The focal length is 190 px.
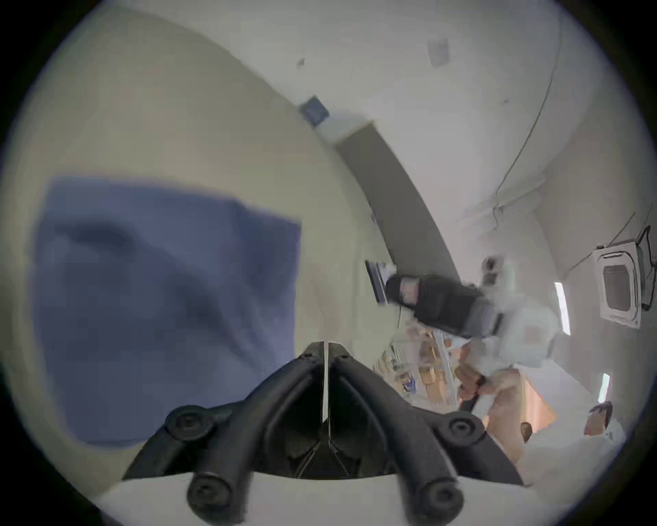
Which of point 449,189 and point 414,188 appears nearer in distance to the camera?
point 414,188

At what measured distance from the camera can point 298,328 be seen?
25.9 cm

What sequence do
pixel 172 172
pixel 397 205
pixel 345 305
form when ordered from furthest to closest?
pixel 397 205 → pixel 345 305 → pixel 172 172

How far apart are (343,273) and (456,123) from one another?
185.2cm

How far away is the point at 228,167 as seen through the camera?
0.783ft

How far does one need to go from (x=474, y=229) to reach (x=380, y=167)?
5008 mm

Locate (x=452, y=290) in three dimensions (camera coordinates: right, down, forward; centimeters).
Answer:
(13.0, 2.8, 17.7)

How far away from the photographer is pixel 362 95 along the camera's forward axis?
0.874 metres

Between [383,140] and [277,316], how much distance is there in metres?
1.235

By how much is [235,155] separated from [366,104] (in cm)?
115.0

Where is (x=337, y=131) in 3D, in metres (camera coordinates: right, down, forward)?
(0.059, -0.894, 1.114)

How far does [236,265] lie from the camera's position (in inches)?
8.09

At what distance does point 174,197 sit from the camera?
0.153 meters

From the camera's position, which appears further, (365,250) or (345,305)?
(365,250)

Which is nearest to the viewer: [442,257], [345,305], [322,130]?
[345,305]

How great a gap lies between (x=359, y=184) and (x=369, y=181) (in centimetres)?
6.0

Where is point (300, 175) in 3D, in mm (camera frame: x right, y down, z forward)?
(-73, -225, 461)

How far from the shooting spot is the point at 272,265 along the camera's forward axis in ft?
0.851

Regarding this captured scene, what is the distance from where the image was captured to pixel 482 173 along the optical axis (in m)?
2.167

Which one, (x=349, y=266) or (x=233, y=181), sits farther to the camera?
(x=349, y=266)

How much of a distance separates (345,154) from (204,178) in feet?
3.634

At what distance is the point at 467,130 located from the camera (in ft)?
4.221

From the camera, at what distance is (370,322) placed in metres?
0.490
